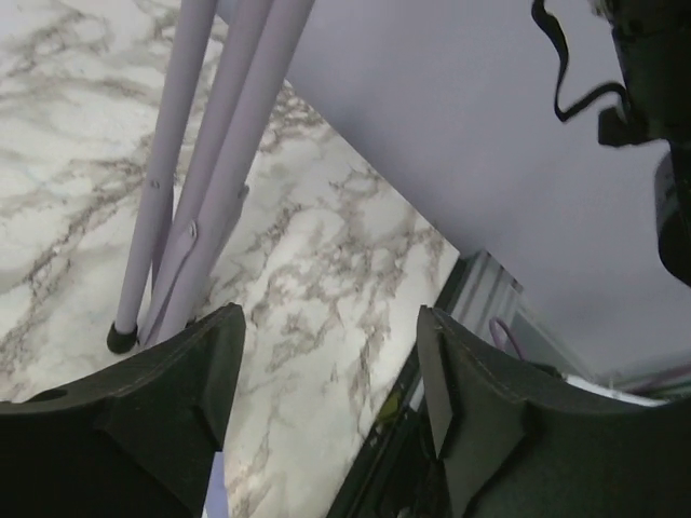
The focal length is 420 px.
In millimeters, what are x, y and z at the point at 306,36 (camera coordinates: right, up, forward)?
(-58, 309, 569)

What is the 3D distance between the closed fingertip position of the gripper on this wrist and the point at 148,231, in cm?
15.1

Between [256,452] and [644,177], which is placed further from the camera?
[644,177]

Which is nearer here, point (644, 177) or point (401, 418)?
point (401, 418)

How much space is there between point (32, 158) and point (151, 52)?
0.20 meters

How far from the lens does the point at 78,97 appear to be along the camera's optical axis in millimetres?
407

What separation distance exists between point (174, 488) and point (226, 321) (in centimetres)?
4.8

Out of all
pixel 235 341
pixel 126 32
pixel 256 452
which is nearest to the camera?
pixel 235 341

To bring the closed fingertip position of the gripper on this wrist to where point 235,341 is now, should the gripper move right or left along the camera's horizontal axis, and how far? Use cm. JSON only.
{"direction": "left", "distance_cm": 3.0}

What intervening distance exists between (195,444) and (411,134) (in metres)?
0.54

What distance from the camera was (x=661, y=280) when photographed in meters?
0.53

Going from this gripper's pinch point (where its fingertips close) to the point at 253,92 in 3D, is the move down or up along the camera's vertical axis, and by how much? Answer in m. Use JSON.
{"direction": "up", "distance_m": 0.089}

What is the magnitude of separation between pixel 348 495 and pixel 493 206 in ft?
1.35

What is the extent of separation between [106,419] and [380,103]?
0.57 metres

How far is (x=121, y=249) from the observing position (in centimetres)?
36.5

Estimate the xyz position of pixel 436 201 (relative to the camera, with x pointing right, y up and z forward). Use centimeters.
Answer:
(13.0, 9.3, 62.7)

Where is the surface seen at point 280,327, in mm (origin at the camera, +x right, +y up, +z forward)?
(-67, -62, 412)

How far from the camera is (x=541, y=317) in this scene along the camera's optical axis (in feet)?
2.12

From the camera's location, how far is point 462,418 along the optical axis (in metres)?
0.10

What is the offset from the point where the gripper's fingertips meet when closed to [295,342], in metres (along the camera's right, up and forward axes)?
(-0.046, -0.058, 0.264)

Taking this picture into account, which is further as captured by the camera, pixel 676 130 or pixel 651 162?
pixel 651 162

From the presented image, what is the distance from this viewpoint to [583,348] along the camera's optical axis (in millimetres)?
649

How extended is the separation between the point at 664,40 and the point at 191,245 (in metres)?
0.22

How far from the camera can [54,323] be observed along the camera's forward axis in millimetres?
314

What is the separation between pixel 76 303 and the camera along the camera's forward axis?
32.8cm

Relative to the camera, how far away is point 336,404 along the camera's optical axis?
0.41 meters

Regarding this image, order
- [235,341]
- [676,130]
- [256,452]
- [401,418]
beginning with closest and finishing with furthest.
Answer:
[235,341] → [676,130] → [256,452] → [401,418]
